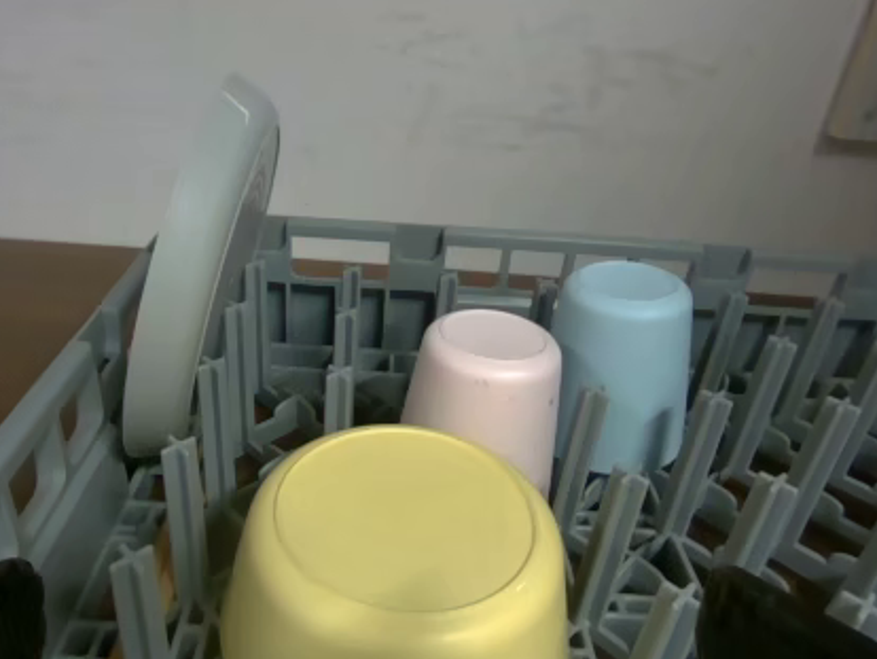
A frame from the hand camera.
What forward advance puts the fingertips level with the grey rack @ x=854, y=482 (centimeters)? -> 23.2 centimeters
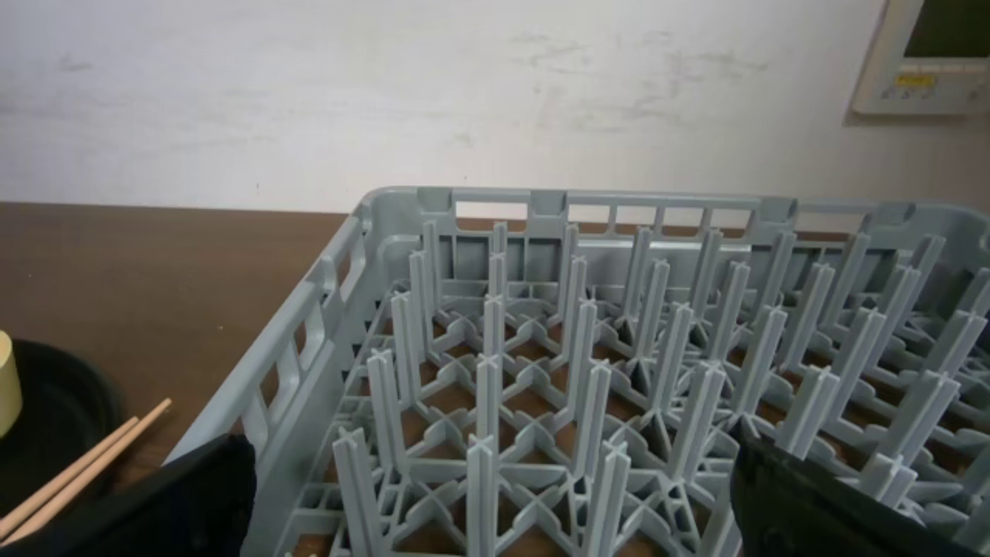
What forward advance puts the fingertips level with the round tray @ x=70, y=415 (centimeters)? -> 18.1 centimeters
